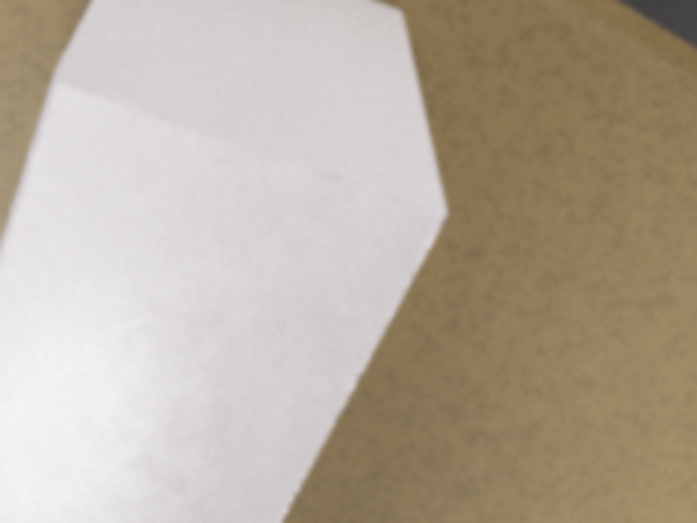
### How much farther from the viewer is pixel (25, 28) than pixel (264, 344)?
4.5 cm

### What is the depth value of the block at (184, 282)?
11.7 cm

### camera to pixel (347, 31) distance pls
15.0 cm

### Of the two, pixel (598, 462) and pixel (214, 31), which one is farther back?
pixel (598, 462)

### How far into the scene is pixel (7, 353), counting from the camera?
12.2 cm

